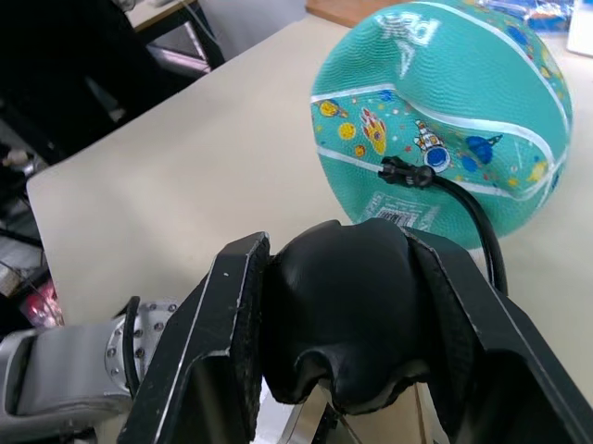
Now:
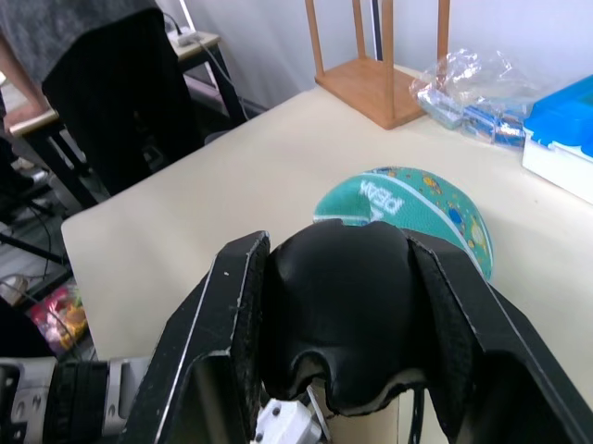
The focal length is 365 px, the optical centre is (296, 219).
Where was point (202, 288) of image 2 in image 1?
on the gripper
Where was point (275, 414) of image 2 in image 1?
hidden
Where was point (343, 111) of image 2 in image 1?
[339, 33]
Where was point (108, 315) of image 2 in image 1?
[73, 271]
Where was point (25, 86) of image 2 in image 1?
out of view
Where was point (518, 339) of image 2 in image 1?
on the gripper
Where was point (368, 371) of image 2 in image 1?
on the gripper
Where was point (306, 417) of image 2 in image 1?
hidden
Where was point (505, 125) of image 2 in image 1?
[541, 6]
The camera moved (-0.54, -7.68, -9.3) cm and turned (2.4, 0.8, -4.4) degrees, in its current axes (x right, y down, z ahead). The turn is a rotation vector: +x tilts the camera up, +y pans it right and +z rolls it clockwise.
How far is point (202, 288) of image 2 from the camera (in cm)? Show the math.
In image 1: it moves with the camera, so can't triangulate
Depth ≈ 6.8 cm
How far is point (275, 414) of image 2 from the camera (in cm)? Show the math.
In image 1: hidden, so can't triangulate
Depth ≈ 26.6 cm
